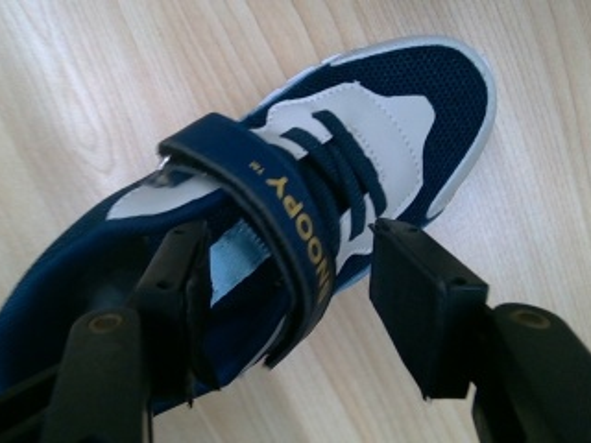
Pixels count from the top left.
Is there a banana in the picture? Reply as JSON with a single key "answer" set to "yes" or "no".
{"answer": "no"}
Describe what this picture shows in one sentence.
A black two-fingered gripper is positioned over a navy blue and white shoe with a SNOOPY strap, resting on a light wood-grain surface.
Tell me the distance from the viewpoint to the surface at (410, 316). Answer in a sentence.
The estimated depth of the surface at (410, 316) from the camera is 8.5 centimeters.
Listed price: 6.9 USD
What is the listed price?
The listed price is 6.9 USD.
I'd like the distance from the camera to the blue strap at (274, 196). Answer in a sentence.
In camera coordinates, the blue strap at (274, 196) has a depth of 11.1 centimeters.
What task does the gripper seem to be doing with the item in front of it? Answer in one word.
Grasping
